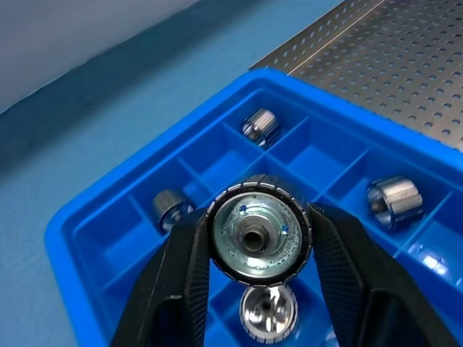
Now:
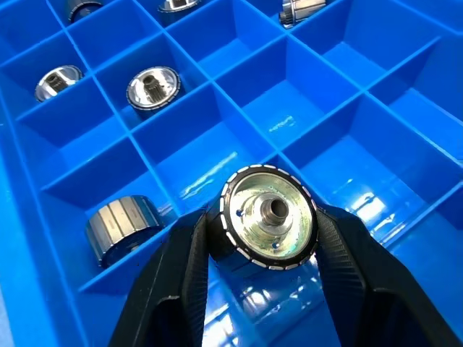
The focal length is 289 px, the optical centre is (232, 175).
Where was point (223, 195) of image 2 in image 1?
moved
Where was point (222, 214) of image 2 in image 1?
moved
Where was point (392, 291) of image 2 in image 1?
on the gripper
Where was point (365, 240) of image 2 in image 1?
on the gripper
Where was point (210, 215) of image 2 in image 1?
on the gripper
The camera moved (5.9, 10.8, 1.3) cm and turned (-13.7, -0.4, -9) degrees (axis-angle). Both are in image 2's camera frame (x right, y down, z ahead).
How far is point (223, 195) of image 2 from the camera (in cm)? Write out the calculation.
In image 1: it moved, so can't triangulate
Depth: about 9.7 cm
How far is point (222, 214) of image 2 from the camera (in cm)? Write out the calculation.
In image 1: it moved, so can't triangulate
Depth: about 9.4 cm
